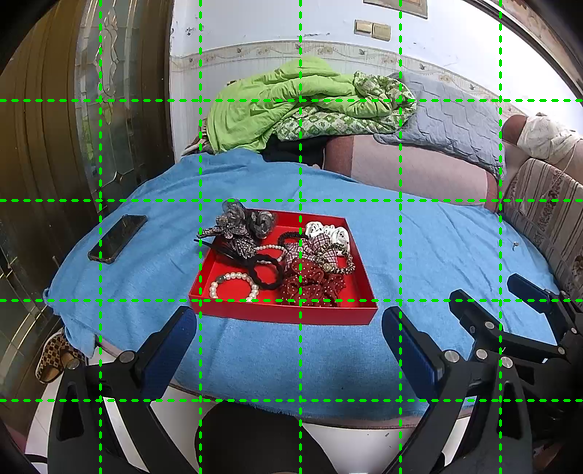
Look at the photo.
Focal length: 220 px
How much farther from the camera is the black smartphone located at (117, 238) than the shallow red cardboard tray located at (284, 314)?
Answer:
0.105 m
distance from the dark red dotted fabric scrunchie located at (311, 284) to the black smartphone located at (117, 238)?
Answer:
0.397 m
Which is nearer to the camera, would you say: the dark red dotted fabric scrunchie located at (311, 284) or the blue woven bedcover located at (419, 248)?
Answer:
the dark red dotted fabric scrunchie
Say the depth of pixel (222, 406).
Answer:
0.202 m
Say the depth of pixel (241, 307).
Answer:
0.254 m
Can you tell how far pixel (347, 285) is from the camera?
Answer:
0.331 m
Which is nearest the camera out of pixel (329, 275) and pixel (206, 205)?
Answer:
pixel (329, 275)
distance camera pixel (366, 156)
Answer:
0.730 m
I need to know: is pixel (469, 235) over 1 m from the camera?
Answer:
no
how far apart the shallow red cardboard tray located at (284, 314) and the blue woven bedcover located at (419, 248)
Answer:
0.352 m
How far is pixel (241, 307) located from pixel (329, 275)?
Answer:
0.128 m
